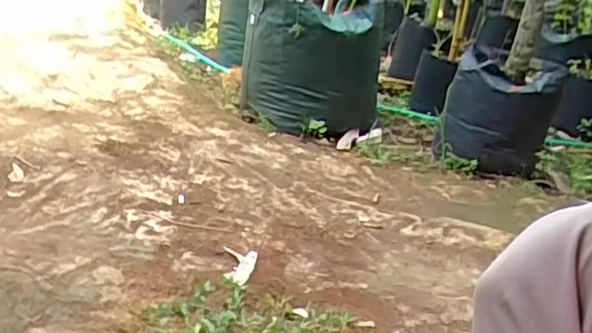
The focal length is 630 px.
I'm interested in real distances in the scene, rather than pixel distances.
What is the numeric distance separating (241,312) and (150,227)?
364 mm

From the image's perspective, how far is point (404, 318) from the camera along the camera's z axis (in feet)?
3.691

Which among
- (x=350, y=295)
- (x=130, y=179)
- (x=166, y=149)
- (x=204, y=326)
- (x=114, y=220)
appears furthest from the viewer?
(x=166, y=149)

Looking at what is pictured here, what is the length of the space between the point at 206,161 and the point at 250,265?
0.502 metres

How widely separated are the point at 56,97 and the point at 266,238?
3.570ft

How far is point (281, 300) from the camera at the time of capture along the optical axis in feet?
3.661

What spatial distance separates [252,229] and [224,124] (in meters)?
0.640

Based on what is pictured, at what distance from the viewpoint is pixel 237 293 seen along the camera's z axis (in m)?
1.097

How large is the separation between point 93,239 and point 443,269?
2.320ft

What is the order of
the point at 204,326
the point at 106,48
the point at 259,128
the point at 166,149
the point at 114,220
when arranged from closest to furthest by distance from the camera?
1. the point at 204,326
2. the point at 114,220
3. the point at 166,149
4. the point at 259,128
5. the point at 106,48

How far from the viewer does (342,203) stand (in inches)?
59.51

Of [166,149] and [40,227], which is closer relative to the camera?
[40,227]

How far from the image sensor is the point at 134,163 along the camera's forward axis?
1.591 metres

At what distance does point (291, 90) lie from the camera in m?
1.932

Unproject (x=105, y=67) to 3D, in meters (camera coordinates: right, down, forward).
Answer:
(-0.704, -0.365, 2.326)

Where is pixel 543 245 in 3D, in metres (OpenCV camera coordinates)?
(0.170, 0.054, 0.432)

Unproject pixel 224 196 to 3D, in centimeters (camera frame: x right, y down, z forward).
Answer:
(-16.5, 7.1, 146.1)

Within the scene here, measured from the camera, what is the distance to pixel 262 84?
6.622ft

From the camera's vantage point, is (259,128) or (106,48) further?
(106,48)

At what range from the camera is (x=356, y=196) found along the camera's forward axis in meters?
1.560

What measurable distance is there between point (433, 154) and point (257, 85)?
605mm

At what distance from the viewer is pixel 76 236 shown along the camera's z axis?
1237mm
